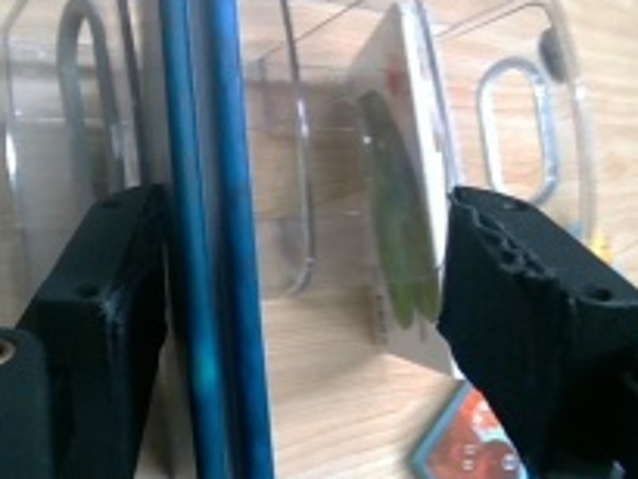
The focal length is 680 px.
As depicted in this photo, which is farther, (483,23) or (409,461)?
(409,461)

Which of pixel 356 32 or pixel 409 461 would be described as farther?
pixel 409 461

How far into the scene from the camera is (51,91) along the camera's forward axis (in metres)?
0.326

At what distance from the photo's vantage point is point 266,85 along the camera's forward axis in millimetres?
415

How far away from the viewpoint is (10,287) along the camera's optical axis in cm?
30.7

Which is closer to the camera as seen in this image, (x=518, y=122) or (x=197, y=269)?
(x=197, y=269)

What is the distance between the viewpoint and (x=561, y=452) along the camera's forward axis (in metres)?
0.084

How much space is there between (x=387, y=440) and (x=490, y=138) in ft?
0.655

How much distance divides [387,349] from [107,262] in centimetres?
35.5

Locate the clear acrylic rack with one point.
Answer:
(94,91)

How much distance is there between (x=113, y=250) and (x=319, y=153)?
35.4 cm

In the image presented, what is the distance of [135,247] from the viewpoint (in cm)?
8.5

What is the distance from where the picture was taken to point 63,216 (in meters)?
0.323

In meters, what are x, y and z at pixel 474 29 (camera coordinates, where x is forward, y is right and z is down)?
(0.385, 0.085, -0.117)

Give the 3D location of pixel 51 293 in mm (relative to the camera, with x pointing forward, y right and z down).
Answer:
(73, -30, 6)

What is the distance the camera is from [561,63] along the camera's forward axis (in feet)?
1.199

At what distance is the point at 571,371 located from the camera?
3.14 inches
